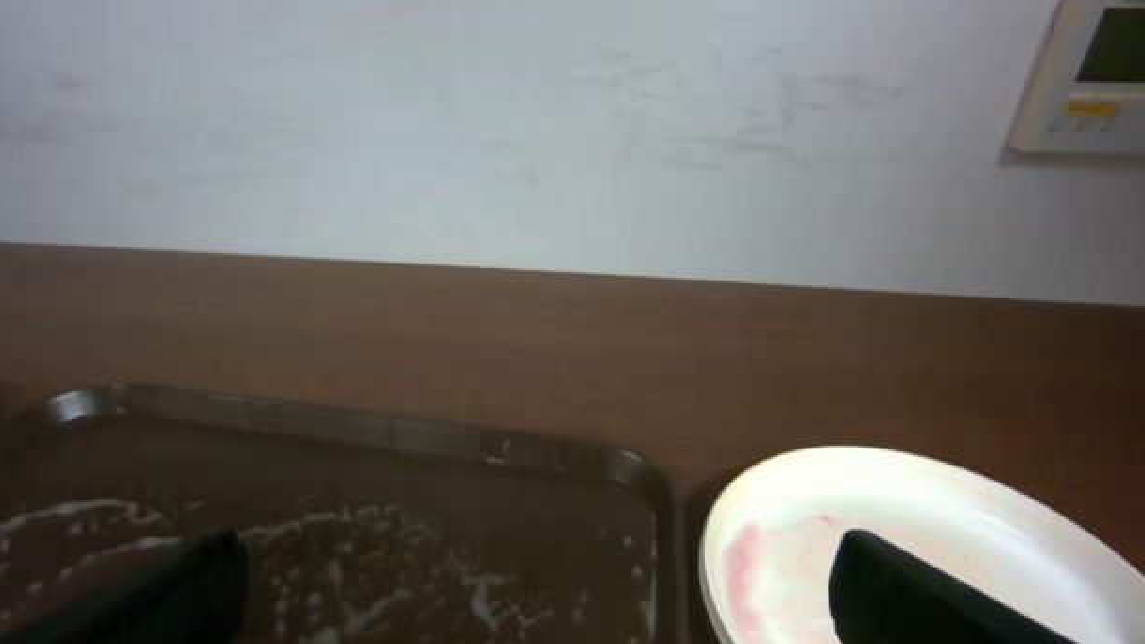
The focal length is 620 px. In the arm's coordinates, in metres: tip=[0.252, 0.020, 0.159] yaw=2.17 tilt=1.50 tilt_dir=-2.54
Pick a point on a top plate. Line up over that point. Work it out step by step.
Top plate: at (883, 516)
Where the gripper would land: below the picture
Gap right in the picture ≈ 0.191 m
Gap up in the picture ≈ 0.180 m
Picture right, in the arm's axes = (cos(yaw), sin(yaw)) = (cos(2.17), sin(2.17)) = (-0.564, 0.826)
Picture up, in the arm's axes = (-sin(yaw), cos(yaw)) = (-0.826, -0.564)
Move = gap right × picture right + gap up × picture up = 0.191 × (-0.564, 0.826) + 0.180 × (-0.826, -0.564) = (-0.256, 0.056) m
New position = tip + move = (0.252, 0.020) + (-0.256, 0.056) = (-0.004, 0.076) m
Length of the move = √((-0.256)² + 0.056²) = 0.262 m
Lined up before moving (within 0.02 m)? 0.262 ≥ 0.02, so no
